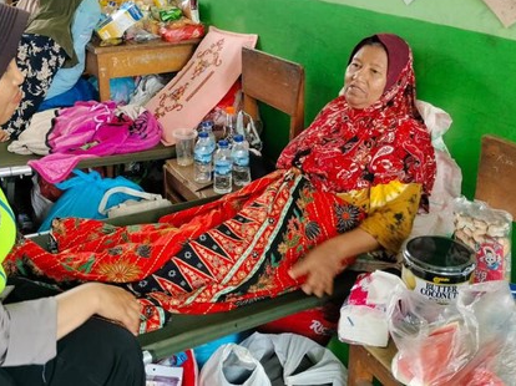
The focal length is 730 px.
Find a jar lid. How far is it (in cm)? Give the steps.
Location: (440, 255)
Edges: (404, 248), (475, 263)
Span in pixels = √((475 − 404)² + (263 − 248)²) = 73 px
Real span ≈ 13.7 cm
Distance from the camera = focal length × real span ÷ span in pixels = 730 × 13.7 ÷ 73 = 137.0 cm
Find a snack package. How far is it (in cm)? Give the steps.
Location: (485, 237)
Edges: (464, 197), (504, 279)
Span in pixels = √((504 − 464)² + (279 − 197)²) = 91 px
Real span ≈ 17.6 cm
Distance from the camera = focal length × real span ÷ span in pixels = 730 × 17.6 ÷ 91 = 141.2 cm
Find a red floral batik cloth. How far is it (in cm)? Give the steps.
Location: (201, 247)
Edges: (9, 259), (363, 214)
Span in pixels = √((363 − 9)² + (259 − 214)²) = 357 px
Real span ≈ 80.2 cm
Distance from the camera = focal length × real span ÷ span in pixels = 730 × 80.2 ÷ 357 = 164.0 cm
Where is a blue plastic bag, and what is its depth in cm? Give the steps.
Location: (87, 197)
Edges: (41, 222), (133, 182)
Span in pixels = √((133 − 41)² + (222 − 182)²) = 100 px
Real span ≈ 30.9 cm
Distance from the camera = focal length × real span ÷ span in pixels = 730 × 30.9 ÷ 100 = 225.6 cm
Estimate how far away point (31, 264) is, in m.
1.637
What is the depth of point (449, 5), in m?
1.650
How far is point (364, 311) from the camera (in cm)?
137.6
